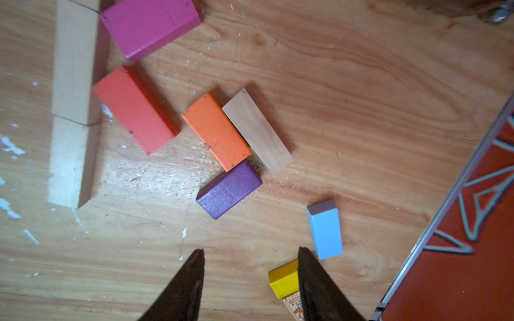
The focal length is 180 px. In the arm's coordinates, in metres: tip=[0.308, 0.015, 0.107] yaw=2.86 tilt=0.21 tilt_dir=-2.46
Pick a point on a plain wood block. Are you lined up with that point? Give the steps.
Plain wood block: at (257, 130)
Going straight down, the gripper lands at: (243, 187)
Offset right in the image ≈ 0.012 m
Offset up in the image ≈ 0.051 m
Image right, in the arm's axes = (cos(yaw), sin(yaw)) = (cos(2.86), sin(2.86)) = (-0.961, 0.278)
Image up, in the arm's axes = (-sin(yaw), cos(yaw)) = (-0.278, -0.961)
Move = offset right · image right + offset up · image up = 0.012 · (-0.961, 0.278) + 0.051 · (-0.278, -0.961) = (-0.026, -0.046) m
Goal = tip + move = (0.308, 0.015) + (-0.026, -0.046) = (0.282, -0.031) m
Length of the move = √((-0.026)² + (-0.046)²) = 0.053 m
Lined up (within 0.02 m)? 0.053 ≥ 0.02, so no
